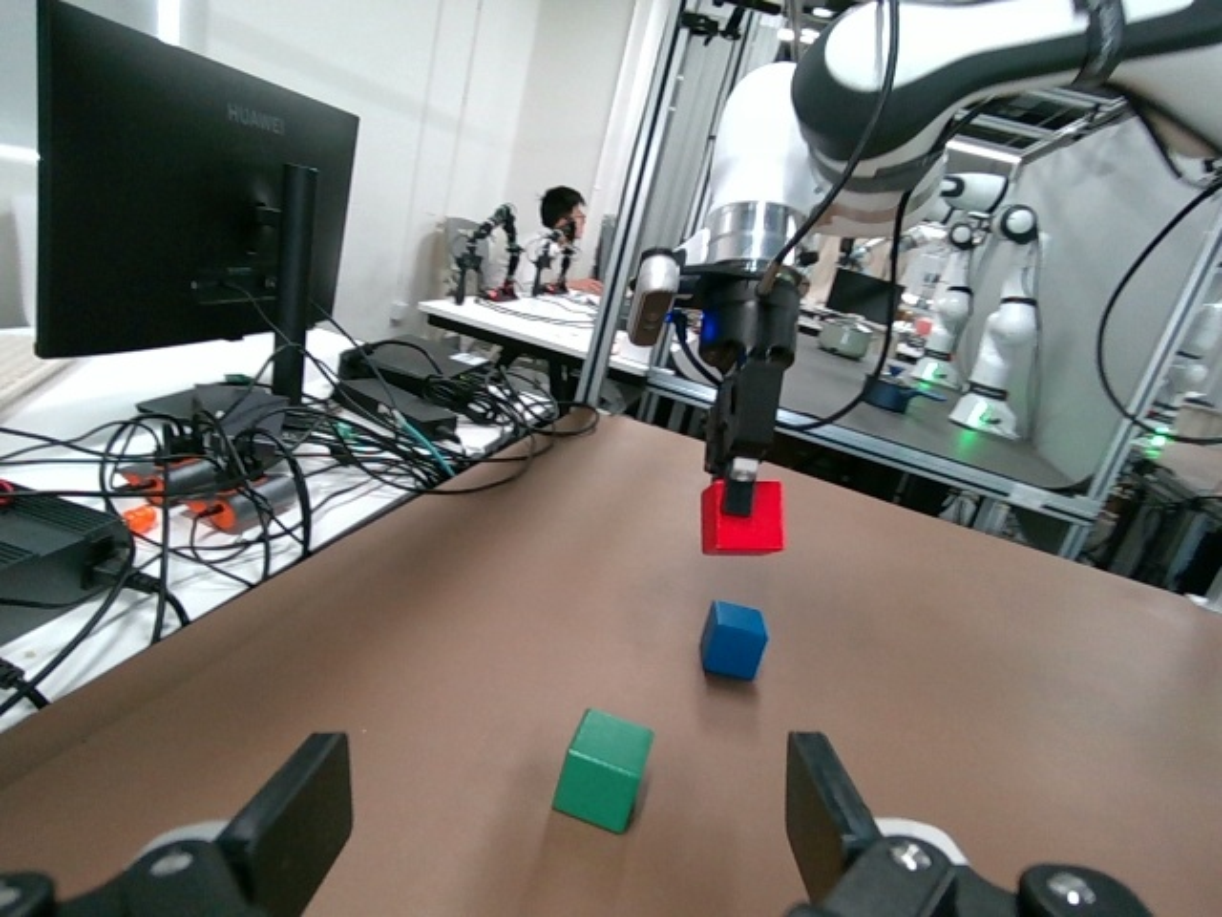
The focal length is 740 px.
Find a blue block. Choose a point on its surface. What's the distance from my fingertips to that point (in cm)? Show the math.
Where the fingertips would meet: at (570, 746), depth ≈ 16.4 cm
Blue block: at (736, 631), depth ≈ 66.1 cm
Ahead = object depth - fingertip depth = 66.1 - 16.4 = 49.7 cm
Right of the fingertips ≈ 11.6 cm
Down from the fingertips ≈ 8.5 cm
Distance = √(ahead² + right² + down²) = √(49.7² + 11.6² + 8.5²) = 51.7 cm
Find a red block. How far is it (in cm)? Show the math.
Pixel: (757, 533)
Opposite edges: (703, 517), (781, 517)
Apparent size = 781 - 703 = 78 px
Physical size ≈ 5.6 cm
Distance = focal length × physical size / apparent size = 740 × 5.6 / 78 = 53.1 cm
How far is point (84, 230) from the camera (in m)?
0.71
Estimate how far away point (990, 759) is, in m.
0.66
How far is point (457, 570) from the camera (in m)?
0.75
